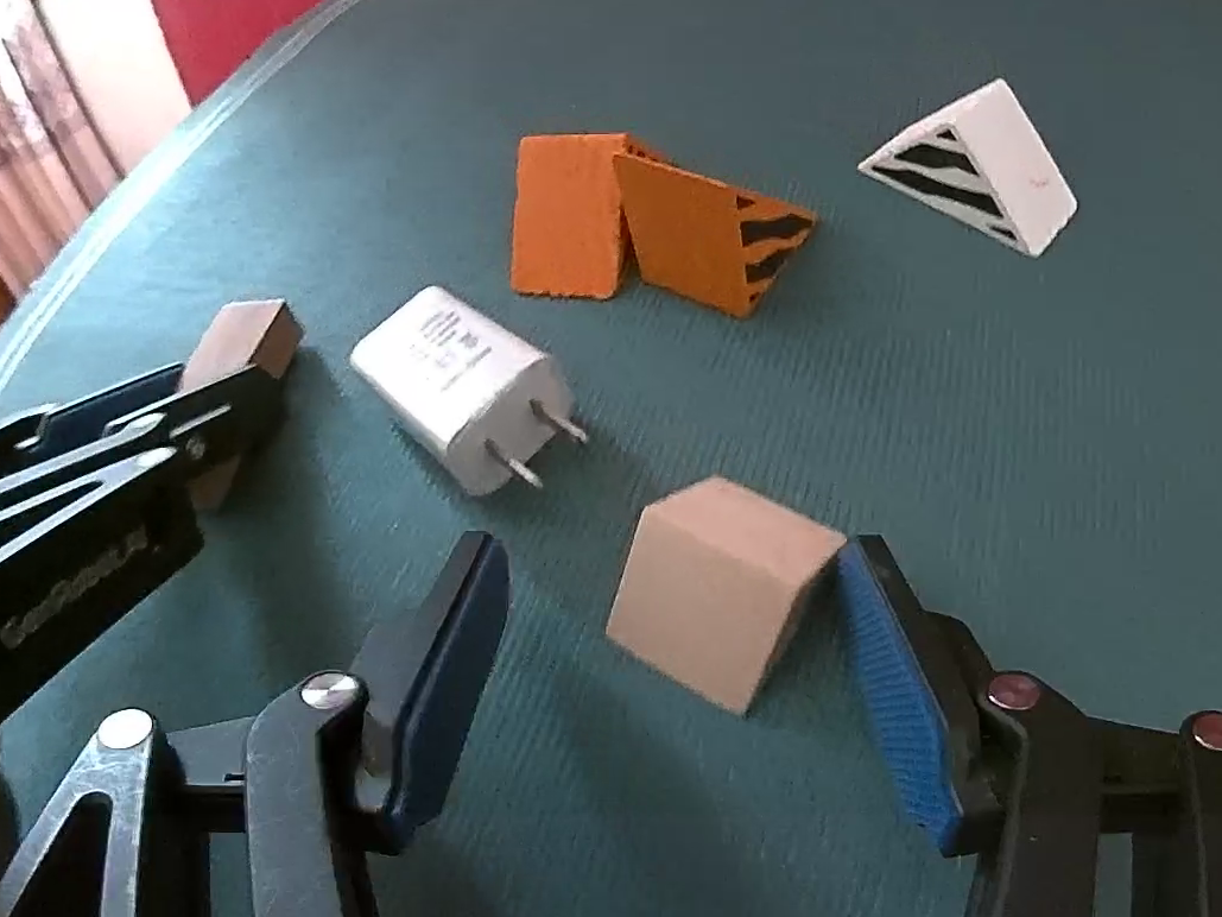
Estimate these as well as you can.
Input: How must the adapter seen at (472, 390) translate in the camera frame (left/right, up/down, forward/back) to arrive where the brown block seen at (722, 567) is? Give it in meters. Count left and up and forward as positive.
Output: (-0.046, -0.026, -0.026)
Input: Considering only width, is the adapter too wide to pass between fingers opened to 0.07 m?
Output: No
